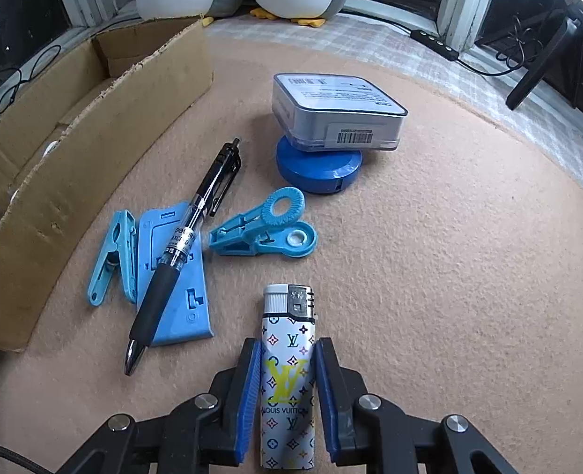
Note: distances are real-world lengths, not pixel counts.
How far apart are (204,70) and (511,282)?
0.26 m

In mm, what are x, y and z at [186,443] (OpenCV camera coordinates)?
(-26, 50, 54)

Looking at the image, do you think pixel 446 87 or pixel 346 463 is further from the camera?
pixel 446 87

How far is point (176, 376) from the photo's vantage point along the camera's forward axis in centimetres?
11.5

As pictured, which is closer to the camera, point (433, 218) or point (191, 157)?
point (433, 218)

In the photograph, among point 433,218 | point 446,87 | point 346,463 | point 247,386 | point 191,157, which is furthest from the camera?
point 446,87

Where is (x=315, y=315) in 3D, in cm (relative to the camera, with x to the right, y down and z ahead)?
(1.1, 3.6, 13.0)

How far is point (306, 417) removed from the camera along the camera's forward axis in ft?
0.33

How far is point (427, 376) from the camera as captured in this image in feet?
0.38

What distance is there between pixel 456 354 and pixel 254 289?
108 millimetres

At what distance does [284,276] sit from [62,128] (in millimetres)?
266

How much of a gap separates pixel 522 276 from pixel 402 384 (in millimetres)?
108

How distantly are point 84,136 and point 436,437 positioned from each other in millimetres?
194

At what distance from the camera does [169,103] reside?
0.572ft

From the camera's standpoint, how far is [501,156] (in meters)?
0.19

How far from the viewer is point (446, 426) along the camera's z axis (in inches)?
2.29

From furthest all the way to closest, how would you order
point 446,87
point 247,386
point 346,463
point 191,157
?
point 446,87 → point 191,157 → point 247,386 → point 346,463

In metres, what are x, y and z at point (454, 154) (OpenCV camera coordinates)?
(0.119, -0.064, 0.183)

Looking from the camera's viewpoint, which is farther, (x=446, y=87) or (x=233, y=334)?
(x=446, y=87)

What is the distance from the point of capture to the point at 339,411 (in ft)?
0.23

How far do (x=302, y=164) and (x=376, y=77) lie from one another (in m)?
0.15

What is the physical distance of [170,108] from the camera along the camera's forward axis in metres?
0.18

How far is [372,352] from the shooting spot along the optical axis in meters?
0.12
